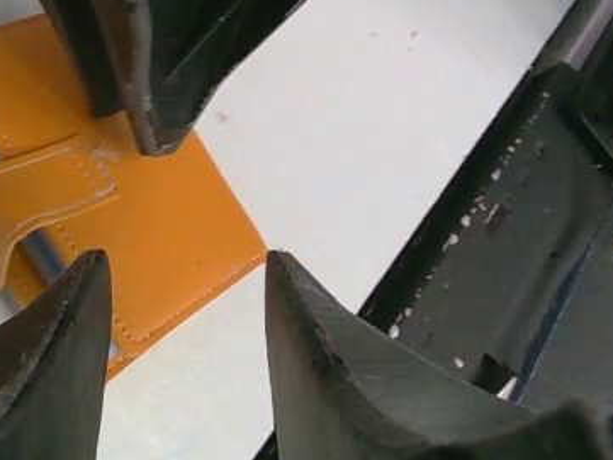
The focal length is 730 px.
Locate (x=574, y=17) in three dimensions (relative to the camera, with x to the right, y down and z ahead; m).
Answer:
(0.149, -0.120, 0.429)

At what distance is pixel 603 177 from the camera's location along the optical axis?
38.7cm

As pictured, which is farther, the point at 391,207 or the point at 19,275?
the point at 391,207

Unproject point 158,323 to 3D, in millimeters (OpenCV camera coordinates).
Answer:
(-43, 27, 207)

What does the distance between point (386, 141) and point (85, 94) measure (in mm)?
144

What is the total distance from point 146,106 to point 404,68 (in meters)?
0.173

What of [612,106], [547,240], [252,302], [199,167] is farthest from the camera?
[612,106]

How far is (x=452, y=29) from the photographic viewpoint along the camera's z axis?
0.355m

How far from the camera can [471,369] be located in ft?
0.998

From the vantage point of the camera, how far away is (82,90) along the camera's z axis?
0.664 ft

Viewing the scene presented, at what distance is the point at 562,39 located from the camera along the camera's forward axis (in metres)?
0.416

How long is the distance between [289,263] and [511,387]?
0.671 feet

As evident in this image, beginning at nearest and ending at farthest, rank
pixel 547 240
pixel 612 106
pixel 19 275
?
pixel 19 275 → pixel 547 240 → pixel 612 106

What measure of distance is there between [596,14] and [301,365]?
15.50 inches

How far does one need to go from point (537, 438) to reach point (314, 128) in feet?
0.832

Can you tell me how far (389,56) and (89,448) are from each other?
248 mm

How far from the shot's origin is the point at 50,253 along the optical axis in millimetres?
196

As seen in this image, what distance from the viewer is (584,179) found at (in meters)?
0.380

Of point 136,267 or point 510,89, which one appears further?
point 510,89

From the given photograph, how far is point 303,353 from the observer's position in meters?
0.098

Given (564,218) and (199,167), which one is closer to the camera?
(199,167)

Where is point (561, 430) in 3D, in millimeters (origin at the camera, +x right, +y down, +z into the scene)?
(12, 10, 39)

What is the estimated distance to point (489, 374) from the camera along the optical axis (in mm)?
309
